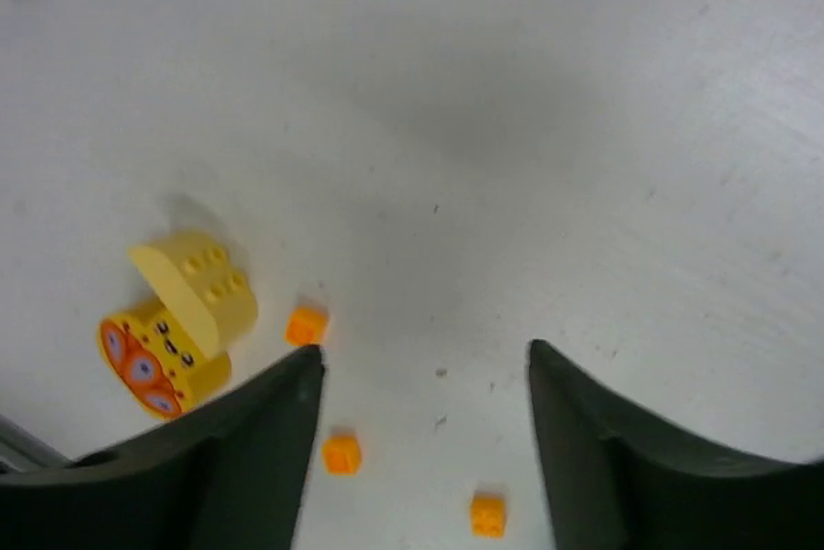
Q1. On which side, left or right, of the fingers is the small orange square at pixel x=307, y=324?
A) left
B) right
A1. A

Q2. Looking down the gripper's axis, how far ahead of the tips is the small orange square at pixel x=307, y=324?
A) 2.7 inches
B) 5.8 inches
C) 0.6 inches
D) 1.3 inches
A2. A

